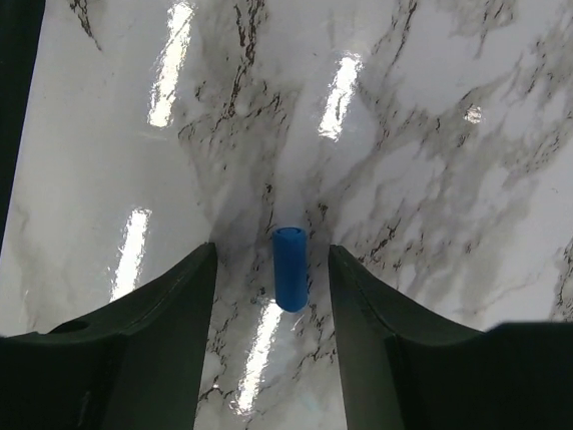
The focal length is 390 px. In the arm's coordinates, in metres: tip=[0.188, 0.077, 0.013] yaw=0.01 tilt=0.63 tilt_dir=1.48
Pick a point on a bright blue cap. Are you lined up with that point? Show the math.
Bright blue cap: pixel (290, 268)
Where the gripper would land if lowered straight down: (272, 256)
Offset right in the image ~ 0.006 m
Offset up in the image ~ -0.004 m
Image right, in the arm's axes = (cos(yaw), sin(yaw)) = (cos(0.01), sin(0.01)) = (1.000, 0.010)
Image up, in the arm's axes = (-sin(yaw), cos(yaw)) = (-0.010, 1.000)
Move = offset right * image right + offset up * image up = 0.006 * (1.000, 0.010) + (-0.004) * (-0.010, 1.000) = (0.006, -0.004) m
Target = tip + move = (0.188, 0.077) + (0.006, -0.004) = (0.194, 0.073) m
Length of the move = sqrt(0.006**2 + (-0.004)**2) = 0.007 m
Lined up (within 0.02 m)? 0.007 < 0.02, so yes
